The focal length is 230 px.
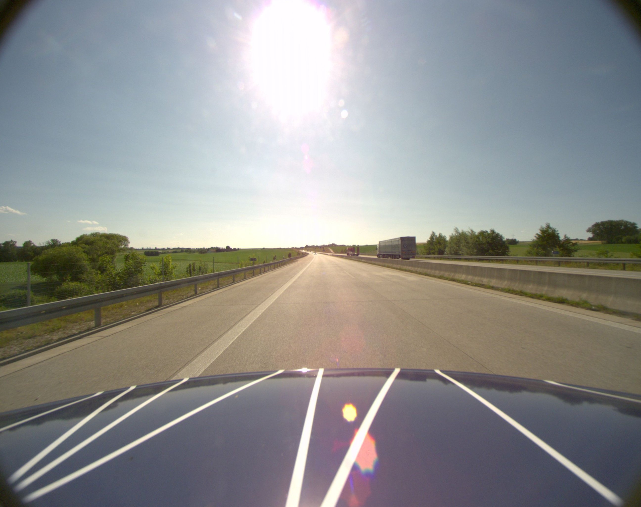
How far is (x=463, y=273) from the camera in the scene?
10.7 metres

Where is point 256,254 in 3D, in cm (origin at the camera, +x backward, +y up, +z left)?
(-4375, 26, 1277)

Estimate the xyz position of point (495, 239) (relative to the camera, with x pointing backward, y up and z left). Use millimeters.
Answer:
(-31548, 2305, -24307)

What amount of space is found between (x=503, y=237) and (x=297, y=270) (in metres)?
29.6

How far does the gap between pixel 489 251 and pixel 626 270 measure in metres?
18.8

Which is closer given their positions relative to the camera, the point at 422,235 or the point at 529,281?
the point at 529,281

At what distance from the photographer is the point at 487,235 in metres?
33.5

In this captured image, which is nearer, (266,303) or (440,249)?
(266,303)

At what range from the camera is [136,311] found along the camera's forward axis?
7083 mm

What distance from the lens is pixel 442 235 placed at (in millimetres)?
47174

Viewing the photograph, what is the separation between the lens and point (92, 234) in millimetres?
60378

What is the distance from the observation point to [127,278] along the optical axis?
1327 cm

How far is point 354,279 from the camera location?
13694 millimetres

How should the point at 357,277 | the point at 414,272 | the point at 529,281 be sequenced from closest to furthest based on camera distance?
the point at 529,281
the point at 357,277
the point at 414,272

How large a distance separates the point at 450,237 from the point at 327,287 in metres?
37.8

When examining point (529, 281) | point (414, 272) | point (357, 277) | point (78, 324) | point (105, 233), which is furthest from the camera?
point (105, 233)

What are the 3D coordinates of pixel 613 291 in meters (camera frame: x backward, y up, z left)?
(-5.17, -0.82, -6.70)

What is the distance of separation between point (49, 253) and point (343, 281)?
208ft

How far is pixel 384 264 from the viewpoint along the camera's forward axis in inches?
935

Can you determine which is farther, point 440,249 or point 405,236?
point 440,249

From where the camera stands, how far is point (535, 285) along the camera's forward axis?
7.09 metres

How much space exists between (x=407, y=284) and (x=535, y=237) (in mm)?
24781

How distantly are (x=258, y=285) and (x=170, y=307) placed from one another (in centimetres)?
509
